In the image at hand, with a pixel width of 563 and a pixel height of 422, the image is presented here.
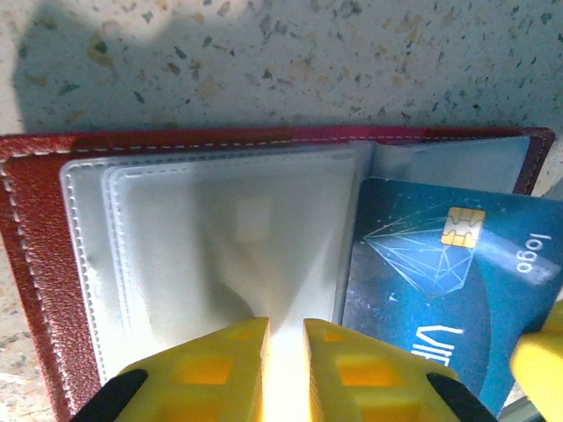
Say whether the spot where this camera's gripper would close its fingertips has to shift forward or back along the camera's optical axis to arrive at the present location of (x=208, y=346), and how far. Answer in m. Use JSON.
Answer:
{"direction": "back", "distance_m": 0.021}

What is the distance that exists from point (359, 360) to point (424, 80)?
0.245 feet

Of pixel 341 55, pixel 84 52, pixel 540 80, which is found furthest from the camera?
pixel 540 80

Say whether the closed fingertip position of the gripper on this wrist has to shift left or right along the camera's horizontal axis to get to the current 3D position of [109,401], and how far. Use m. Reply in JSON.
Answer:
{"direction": "left", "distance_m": 0.029}

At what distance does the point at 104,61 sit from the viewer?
0.205 feet

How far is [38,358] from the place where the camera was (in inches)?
3.12

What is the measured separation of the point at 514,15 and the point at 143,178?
11.1cm

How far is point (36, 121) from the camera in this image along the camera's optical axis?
62 millimetres

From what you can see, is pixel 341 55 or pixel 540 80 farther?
pixel 540 80

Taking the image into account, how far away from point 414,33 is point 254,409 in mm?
94

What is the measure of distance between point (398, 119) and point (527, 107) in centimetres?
5.6

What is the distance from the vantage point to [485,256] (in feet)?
0.288

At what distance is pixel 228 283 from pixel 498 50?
0.103 m

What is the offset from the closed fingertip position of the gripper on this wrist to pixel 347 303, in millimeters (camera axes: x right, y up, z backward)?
(19, 5, -14)

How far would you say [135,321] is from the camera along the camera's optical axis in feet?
0.264

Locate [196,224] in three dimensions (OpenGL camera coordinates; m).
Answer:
(-0.019, -0.003, -0.076)

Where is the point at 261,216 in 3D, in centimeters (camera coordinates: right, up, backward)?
(-0.5, -0.1, -8.3)

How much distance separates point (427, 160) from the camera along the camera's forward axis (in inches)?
3.58

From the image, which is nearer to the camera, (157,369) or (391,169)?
(157,369)

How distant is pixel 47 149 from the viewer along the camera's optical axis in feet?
0.206

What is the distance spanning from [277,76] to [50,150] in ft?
0.158

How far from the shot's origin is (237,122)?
3.05 inches

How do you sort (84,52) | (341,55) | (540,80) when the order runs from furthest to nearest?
(540,80), (341,55), (84,52)

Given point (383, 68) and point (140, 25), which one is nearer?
point (140, 25)

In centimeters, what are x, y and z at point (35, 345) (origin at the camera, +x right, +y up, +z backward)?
(-5.6, -3.1, -7.7)

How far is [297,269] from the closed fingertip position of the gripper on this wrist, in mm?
18

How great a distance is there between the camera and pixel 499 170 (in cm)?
10.9
